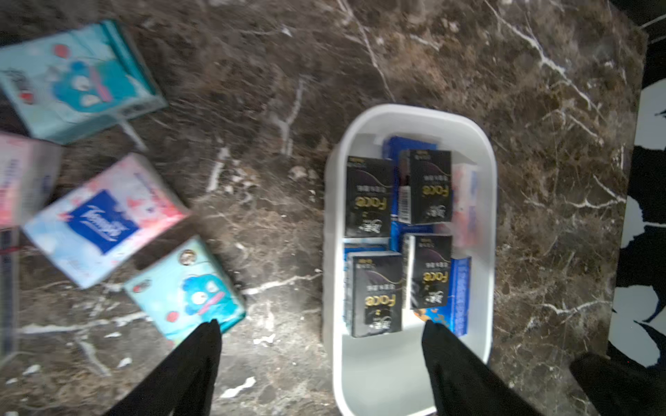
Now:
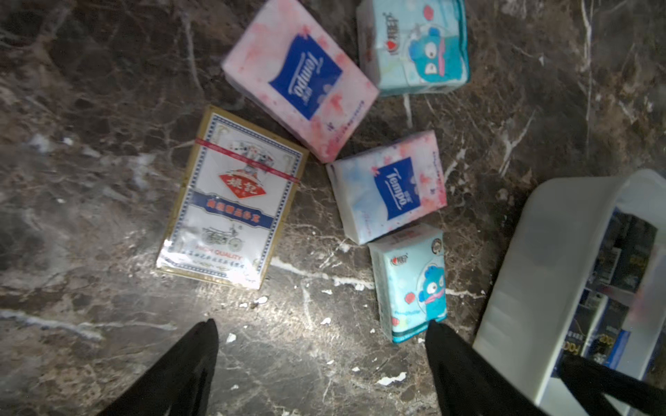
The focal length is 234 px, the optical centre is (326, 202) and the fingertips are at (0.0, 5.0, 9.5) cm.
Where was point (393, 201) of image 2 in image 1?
[101, 236]
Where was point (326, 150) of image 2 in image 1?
out of view
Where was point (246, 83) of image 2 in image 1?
out of view
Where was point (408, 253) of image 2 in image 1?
[150, 276]
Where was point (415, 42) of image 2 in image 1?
[56, 83]
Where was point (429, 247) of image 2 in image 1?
[176, 261]
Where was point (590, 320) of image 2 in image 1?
[405, 264]
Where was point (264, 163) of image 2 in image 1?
out of view
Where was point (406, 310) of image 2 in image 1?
[175, 329]
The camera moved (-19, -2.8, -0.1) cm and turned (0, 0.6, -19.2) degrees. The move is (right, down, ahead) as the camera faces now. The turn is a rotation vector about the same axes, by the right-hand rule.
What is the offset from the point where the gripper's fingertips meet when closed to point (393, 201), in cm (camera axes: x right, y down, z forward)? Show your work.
Match in image 1: (101, 236)
Lens distortion: small
Corrected for the turn = (101, 236) rotated by (0, -0.6, 19.2) degrees = (98, 159)
Disparity in x = 98 − 393 = -295 px
Pixels from centre = 98 − 326 = -228 px
Depth = (focal length × move right − pixels from centre × move ahead) / disparity = (234 × (-19) − (-228) × (-0.1)) / (-295) = (-4446 − 22.8) / (-295) = -4468.8 / (-295) = 15.1 cm
Right of the camera = (x − centre x) × depth / focal length = (393 − 326) × 15.1 / 234 = 4.3 cm
Down from the camera = (y − centre y) × depth / focal length = (201 − 202) × 15.1 / 234 = -0.1 cm
Offset = (right, down, depth) − fingertips = (4.3, -0.1, 15.1) − (0.0, 5.0, 9.5) = (4.3, -5.1, 5.6) cm
Would the fingertips close on that exact spot? no
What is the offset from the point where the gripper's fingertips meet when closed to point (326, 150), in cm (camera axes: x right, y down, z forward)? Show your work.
Match in image 1: out of view, so can't triangulate
Depth ≈ 13.6 cm
Right of the camera ≈ 0.0 cm
Down from the camera ≈ -2.8 cm
Offset = (right, down, depth) − fingertips = (0.0, -2.8, 13.6) − (0.0, 5.0, 9.5) = (0.0, -7.8, 4.1) cm
Would the fingertips close on that exact spot? no
